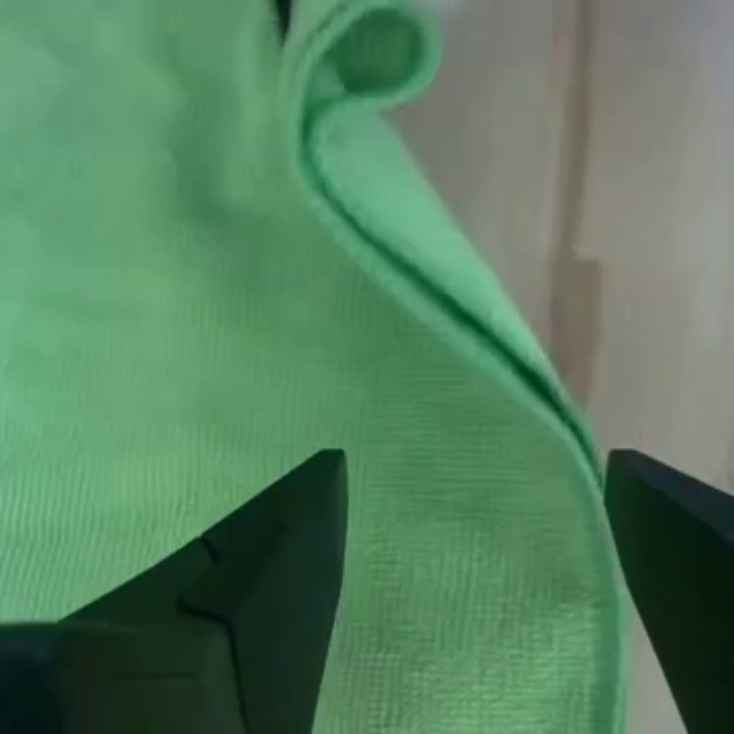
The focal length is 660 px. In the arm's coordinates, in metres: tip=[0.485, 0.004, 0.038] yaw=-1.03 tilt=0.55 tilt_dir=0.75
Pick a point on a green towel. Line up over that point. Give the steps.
Green towel: pixel (141, 288)
Spot straight below the gripper: (499, 480)
Error right in the picture ≈ -0.088 m
Error up in the picture ≈ 0.047 m
Picture right, in the arm's axes = (cos(yaw), sin(yaw)) = (cos(-1.03), sin(-1.03)) = (0.515, -0.857)
Picture up, in the arm's axes = (-sin(yaw), cos(yaw)) = (0.857, 0.515)
Move = error right · picture right + error up · picture up = -0.088 · (0.515, -0.857) + 0.047 · (0.857, 0.515) = (-0.005, 0.100) m
New position = tip + move = (0.485, 0.004) + (-0.005, 0.100) = (0.480, 0.104) m
Distance to move = √((-0.005)² + 0.100²) = 0.100 m
Lined up already (within 0.02 m)? 0.100 ≥ 0.02, so no
